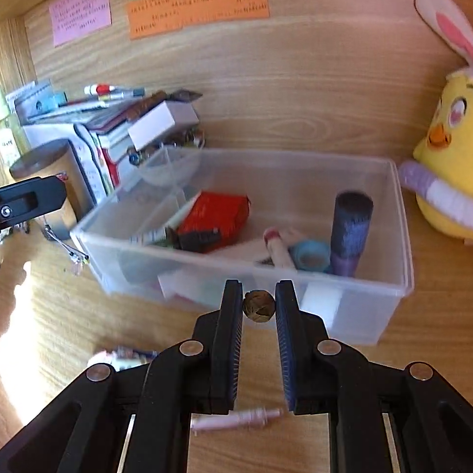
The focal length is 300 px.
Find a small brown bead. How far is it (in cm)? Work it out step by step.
Location: (258, 306)
Opposite edges: (259, 289), (259, 323)
Span in the image = 323 − 289 = 34 px
True span ≈ 1.5 cm
Distance = focal length × true span ÷ span in the image = 300 × 1.5 ÷ 34 = 13.2 cm
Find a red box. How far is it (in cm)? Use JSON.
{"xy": [220, 213], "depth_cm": 30.6}
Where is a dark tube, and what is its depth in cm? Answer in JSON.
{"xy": [350, 230], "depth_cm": 19.1}
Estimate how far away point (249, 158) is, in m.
0.310
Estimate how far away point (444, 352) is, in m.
0.179
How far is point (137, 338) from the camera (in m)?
0.224
